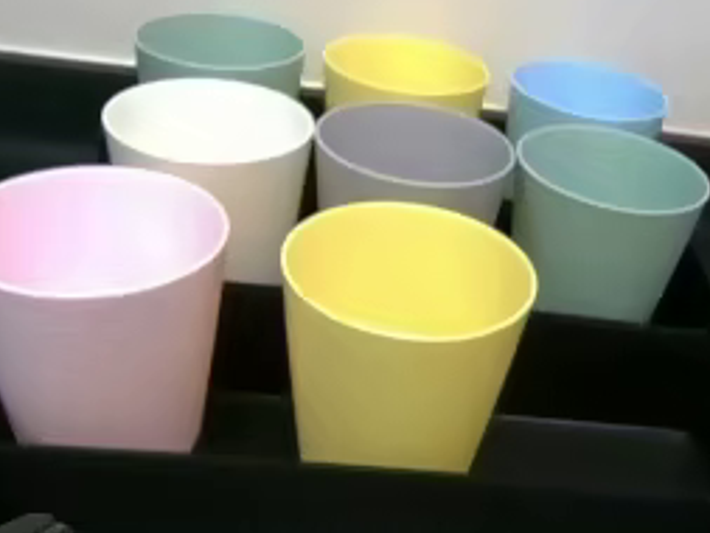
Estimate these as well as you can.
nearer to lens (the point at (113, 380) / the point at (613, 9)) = point at (113, 380)
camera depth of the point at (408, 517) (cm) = 26.7
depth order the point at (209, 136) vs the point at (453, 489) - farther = point at (209, 136)
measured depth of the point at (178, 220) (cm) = 29.4
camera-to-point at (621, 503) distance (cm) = 25.7
